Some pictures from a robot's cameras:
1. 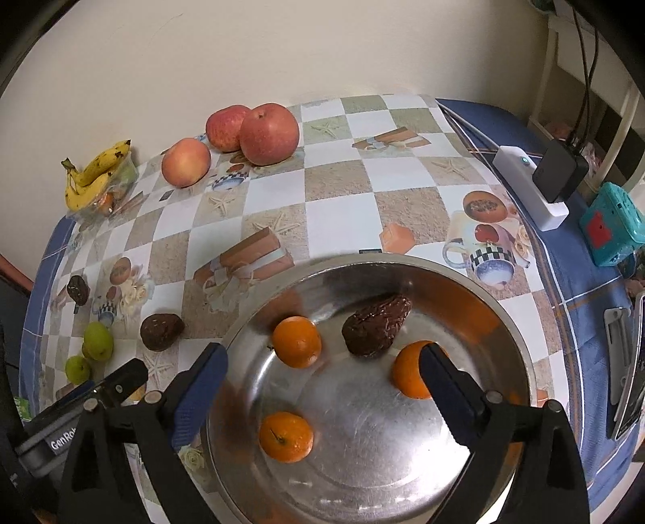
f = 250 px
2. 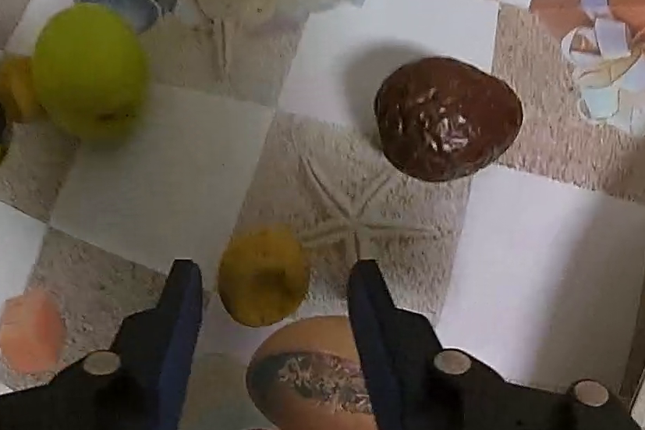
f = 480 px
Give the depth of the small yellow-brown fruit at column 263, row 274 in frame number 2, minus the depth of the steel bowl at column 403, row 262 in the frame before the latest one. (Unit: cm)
-5.0 centimetres
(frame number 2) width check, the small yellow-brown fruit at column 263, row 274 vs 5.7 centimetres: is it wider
no
